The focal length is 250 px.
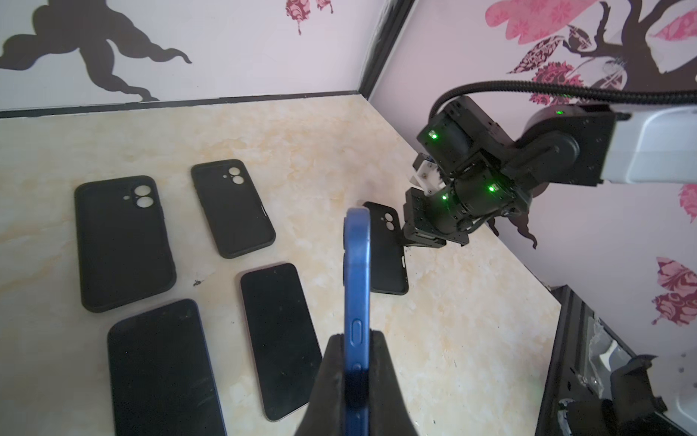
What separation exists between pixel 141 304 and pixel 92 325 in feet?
0.12

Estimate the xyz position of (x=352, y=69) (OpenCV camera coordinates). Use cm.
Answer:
(1.1, -40.3, 70.8)

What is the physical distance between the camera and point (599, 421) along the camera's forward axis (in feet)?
1.11

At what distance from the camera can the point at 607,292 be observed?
1.805ft

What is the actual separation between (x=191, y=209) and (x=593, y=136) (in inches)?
17.22

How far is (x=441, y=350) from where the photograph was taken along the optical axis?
0.37m

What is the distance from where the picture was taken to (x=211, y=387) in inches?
9.61

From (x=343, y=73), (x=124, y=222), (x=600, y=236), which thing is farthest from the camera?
(x=343, y=73)

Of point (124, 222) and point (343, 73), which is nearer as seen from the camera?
point (124, 222)

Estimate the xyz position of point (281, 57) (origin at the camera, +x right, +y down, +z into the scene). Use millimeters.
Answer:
(-148, -332, 542)

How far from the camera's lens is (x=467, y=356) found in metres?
0.38

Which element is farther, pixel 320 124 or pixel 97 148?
pixel 320 124

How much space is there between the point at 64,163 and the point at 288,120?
13.18 inches

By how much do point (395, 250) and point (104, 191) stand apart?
0.40 metres

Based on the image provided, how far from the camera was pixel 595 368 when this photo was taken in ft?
1.53

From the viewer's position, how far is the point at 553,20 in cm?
46.1

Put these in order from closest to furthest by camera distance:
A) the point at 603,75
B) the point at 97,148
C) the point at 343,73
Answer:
the point at 97,148, the point at 603,75, the point at 343,73

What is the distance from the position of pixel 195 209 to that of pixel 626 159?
17.93 inches

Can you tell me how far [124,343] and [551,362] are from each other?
61.1cm

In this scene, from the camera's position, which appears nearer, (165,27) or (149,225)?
(149,225)

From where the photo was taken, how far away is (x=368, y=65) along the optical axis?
2.411 ft

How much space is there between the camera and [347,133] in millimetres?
583

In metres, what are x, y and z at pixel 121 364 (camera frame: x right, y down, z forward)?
(-0.199, 0.120, 0.229)
